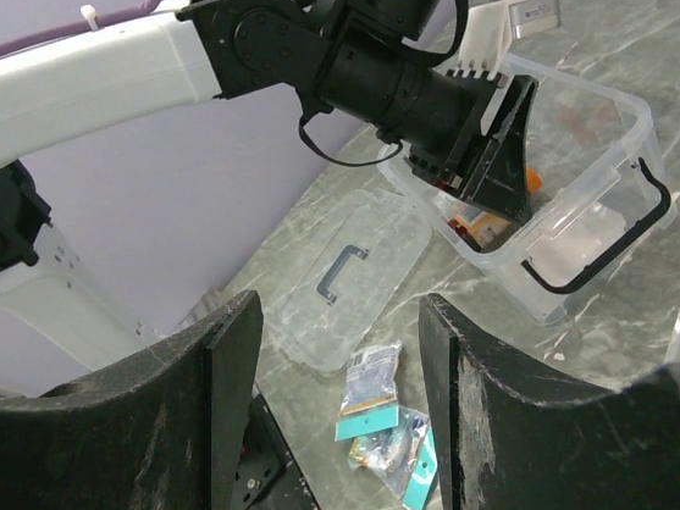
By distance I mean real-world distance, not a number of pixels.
Q: How far is the spot at pixel x=17, y=282 located from the spot at pixel x=62, y=231?
A: ~0.358 metres
Q: The spot at pixel x=171, y=409 vs the spot at pixel x=215, y=355, which is nearer the lens?
A: the spot at pixel x=171, y=409
Q: Tell me the distance from the viewpoint to the spot at pixel x=325, y=81.
A: ~0.305 metres
Q: Distance from the spot at pixel x=171, y=409 to the spot at pixel x=493, y=178?
A: ~0.328 metres
